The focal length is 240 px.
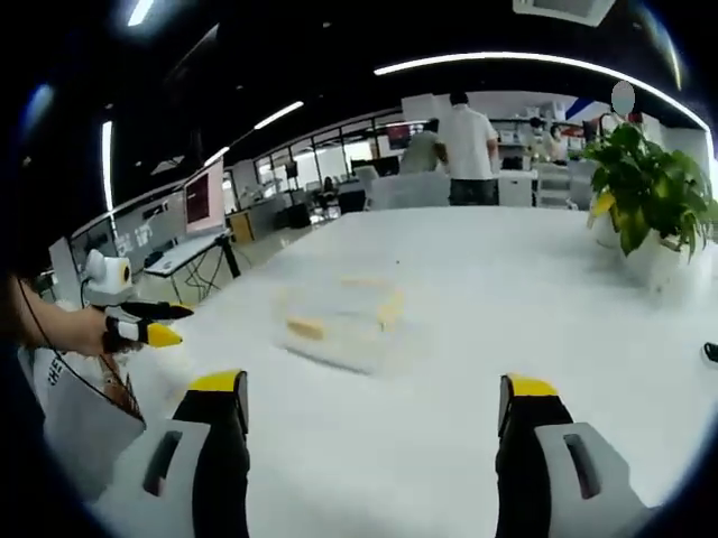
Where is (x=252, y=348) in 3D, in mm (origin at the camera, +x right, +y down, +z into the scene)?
(-193, 126, 355)

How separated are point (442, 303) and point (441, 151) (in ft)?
8.317

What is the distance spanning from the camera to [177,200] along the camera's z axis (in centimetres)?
397.8

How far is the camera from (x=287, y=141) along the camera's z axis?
17.213ft

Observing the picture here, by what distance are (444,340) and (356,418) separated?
6.16 inches

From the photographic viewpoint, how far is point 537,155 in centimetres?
313.9

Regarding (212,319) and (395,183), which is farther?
(395,183)

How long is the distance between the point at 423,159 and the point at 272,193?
4.052m

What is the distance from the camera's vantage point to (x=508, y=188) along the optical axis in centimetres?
241.0

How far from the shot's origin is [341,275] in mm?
554

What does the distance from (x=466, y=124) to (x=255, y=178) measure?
5.459 m

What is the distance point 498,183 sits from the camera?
2442 millimetres

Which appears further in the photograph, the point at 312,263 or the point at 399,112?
the point at 399,112

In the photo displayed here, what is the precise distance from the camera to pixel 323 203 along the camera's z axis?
202.21 inches

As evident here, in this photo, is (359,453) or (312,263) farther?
(312,263)

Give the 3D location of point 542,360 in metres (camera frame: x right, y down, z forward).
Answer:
(0.215, 0.107, 0.220)

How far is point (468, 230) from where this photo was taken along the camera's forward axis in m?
0.678

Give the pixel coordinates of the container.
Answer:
(342,319)
